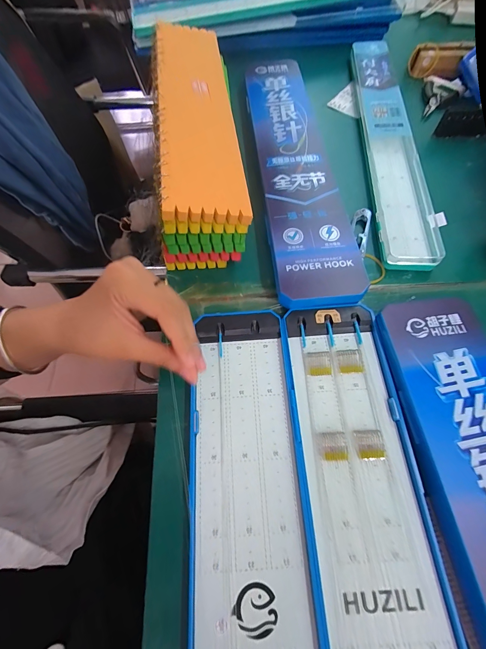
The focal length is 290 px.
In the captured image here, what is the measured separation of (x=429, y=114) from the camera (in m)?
0.440

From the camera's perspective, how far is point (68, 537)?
0.997 feet

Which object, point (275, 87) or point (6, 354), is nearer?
point (6, 354)

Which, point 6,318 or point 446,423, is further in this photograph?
point 6,318

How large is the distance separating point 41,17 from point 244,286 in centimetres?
138.5

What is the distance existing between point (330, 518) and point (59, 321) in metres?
0.265

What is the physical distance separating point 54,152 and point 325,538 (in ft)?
2.284

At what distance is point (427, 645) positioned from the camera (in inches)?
7.34

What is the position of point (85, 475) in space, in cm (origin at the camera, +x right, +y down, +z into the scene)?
(-19.9, 19.1, 36.7)

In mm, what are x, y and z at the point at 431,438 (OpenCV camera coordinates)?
(147, 88, 226)

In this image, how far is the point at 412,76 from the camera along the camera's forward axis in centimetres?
49.2

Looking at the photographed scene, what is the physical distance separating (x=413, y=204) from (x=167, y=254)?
29.7 centimetres

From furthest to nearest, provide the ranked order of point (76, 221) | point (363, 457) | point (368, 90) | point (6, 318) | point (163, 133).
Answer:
point (76, 221), point (368, 90), point (163, 133), point (6, 318), point (363, 457)

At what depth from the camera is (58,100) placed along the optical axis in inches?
27.72

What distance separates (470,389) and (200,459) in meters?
0.229

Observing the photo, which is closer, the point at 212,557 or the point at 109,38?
the point at 212,557

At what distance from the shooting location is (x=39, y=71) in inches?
25.26

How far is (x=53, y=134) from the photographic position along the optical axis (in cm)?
55.2

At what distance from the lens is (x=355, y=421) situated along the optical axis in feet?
0.807

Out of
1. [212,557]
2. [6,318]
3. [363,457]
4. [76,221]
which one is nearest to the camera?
[212,557]

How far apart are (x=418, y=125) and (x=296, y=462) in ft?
1.702

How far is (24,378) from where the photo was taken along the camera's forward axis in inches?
17.33

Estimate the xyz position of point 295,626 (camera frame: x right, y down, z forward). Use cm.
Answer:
(3.5, 20.0, 19.2)
